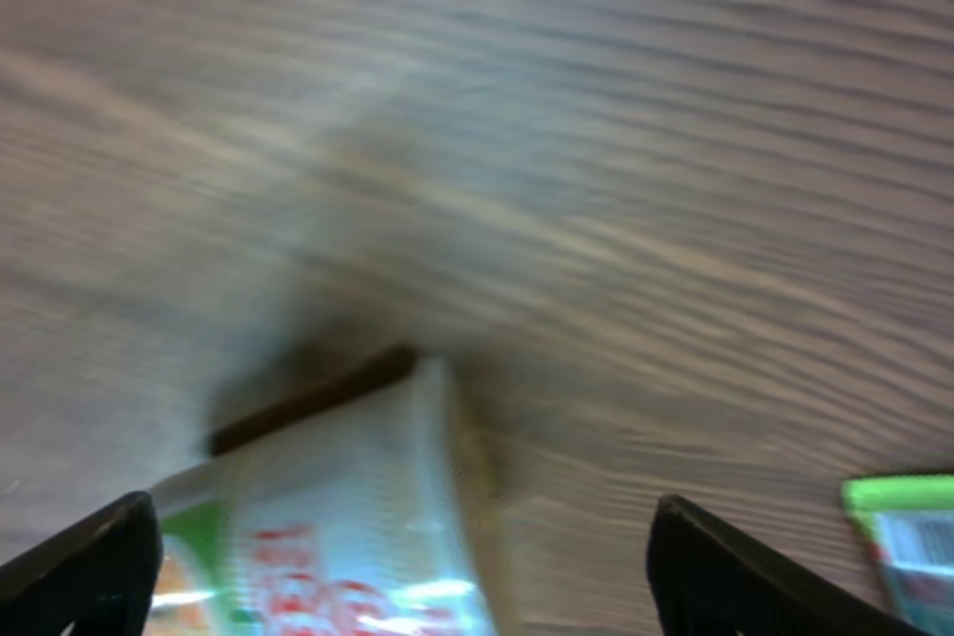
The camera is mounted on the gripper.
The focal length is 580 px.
Input: With respect to the gripper, is the green snack packet at [910, 509] located on the left or on the right?
Output: right
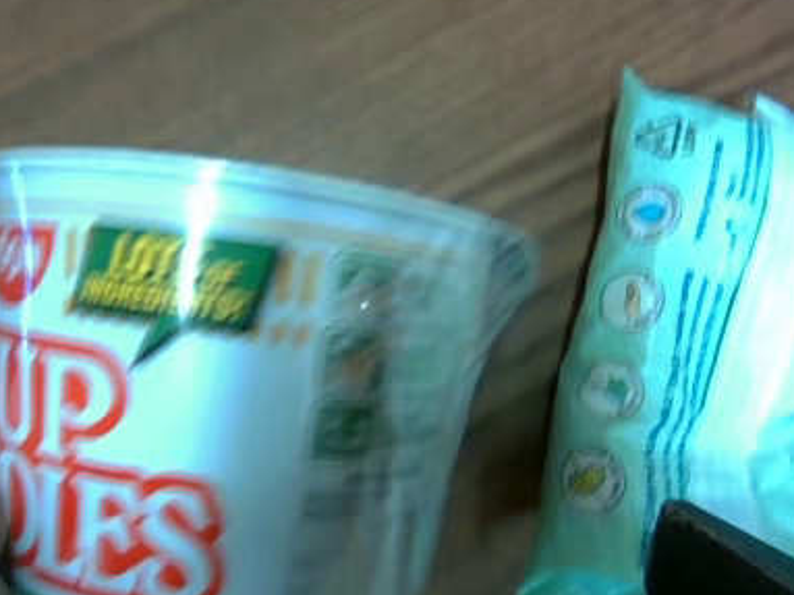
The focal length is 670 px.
Input: With respect to the gripper, is the green snack packet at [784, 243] located on the left or on the right?
Output: right
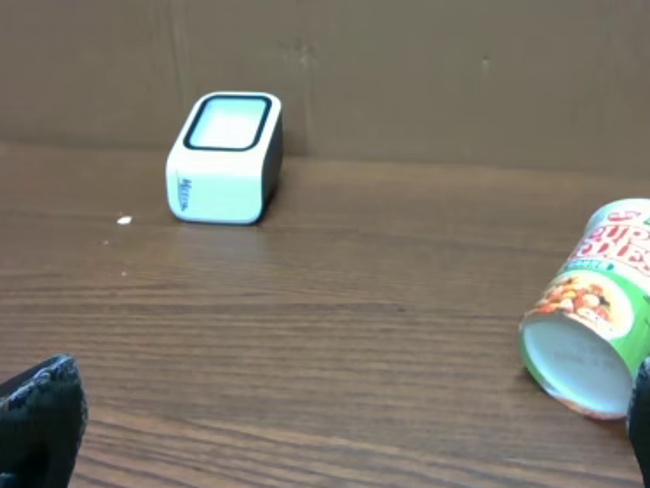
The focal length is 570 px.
Input: With respect to the gripper, is the cup located on the left or on the right?
Output: right
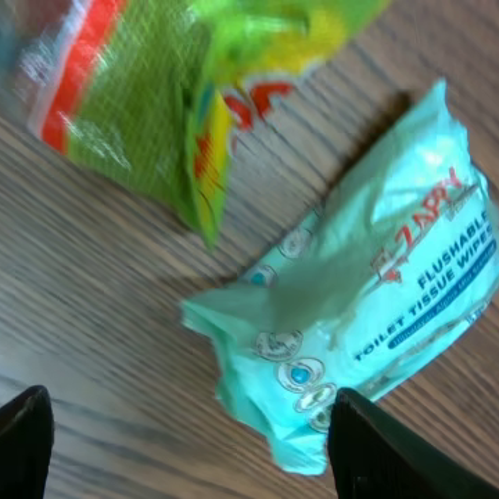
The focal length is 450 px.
Input: With respect to the gripper, is the bag at [363, 295] located on the left or on the right?
Output: right
